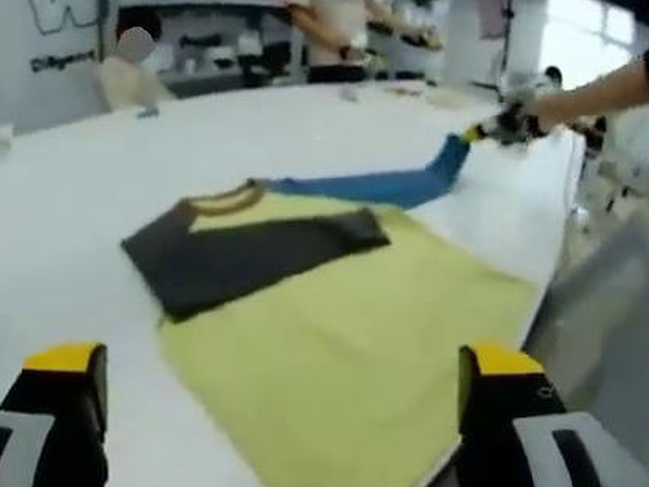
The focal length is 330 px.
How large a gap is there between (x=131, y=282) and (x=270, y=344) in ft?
0.564

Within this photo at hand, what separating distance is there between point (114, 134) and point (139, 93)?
0.721 meters

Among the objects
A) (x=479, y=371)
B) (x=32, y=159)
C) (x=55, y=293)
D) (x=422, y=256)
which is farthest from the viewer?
(x=32, y=159)

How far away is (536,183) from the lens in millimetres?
695

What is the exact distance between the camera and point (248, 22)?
2.620 meters

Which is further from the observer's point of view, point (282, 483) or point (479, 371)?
point (282, 483)

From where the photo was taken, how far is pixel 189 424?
0.214 metres

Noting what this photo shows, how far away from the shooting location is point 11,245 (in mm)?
321

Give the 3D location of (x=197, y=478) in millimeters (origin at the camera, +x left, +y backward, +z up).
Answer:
(80, -180, -168)

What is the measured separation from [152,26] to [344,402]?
1.767 metres

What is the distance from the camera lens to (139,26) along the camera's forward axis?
1.189 m

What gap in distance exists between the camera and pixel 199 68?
2.050 meters

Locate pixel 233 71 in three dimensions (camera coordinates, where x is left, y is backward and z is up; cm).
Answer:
(65.4, -218.7, 127.1)

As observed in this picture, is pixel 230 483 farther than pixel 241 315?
No

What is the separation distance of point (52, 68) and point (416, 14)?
4312mm

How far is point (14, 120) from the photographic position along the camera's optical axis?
61.28 inches

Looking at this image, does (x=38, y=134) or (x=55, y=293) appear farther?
(x=38, y=134)

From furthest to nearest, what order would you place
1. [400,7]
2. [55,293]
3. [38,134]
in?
[400,7] > [38,134] > [55,293]

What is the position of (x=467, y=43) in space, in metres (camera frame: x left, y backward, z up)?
(-2.324, -4.162, 2.963)

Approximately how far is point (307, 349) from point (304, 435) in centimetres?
8.5

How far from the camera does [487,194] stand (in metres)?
0.604

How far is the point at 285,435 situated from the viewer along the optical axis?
219mm

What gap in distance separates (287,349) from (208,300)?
0.094m
